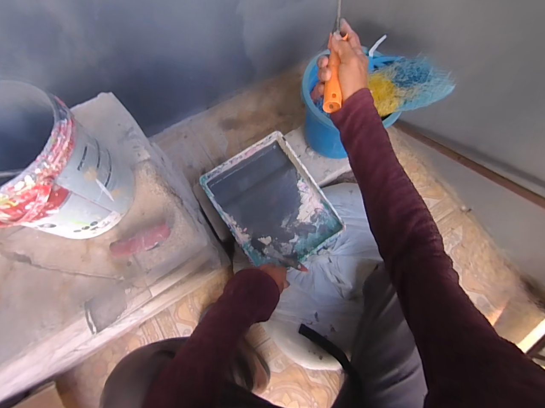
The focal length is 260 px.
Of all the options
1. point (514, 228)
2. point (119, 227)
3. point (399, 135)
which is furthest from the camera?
point (399, 135)

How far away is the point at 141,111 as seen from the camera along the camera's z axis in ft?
2.83

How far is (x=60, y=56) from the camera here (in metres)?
0.61

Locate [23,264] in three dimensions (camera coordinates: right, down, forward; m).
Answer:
(-0.438, 0.107, 0.452)

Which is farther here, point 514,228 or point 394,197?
point 514,228

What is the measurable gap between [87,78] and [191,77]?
0.976 ft

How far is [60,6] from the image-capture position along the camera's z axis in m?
0.54

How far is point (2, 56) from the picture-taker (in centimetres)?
55.0

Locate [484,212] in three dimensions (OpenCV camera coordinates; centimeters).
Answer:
(69.9, 2.9, 84.9)

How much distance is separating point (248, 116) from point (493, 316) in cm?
106.1

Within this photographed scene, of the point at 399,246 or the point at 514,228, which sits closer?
the point at 399,246

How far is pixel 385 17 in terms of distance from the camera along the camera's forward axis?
2.597ft

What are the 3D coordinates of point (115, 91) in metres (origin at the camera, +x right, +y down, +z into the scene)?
(-0.446, -0.321, 0.730)

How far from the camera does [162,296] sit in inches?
25.37

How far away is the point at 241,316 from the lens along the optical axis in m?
0.34

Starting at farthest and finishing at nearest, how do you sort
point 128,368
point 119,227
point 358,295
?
point 358,295 → point 119,227 → point 128,368

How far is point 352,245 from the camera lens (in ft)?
2.38

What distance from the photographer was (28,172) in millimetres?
295

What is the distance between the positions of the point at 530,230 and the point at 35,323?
1206 mm

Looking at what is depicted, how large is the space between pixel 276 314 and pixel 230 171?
1.455 ft

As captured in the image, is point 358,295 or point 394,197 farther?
point 358,295

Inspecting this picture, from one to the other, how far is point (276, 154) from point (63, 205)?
571 millimetres

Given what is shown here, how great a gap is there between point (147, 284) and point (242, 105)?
0.77 meters
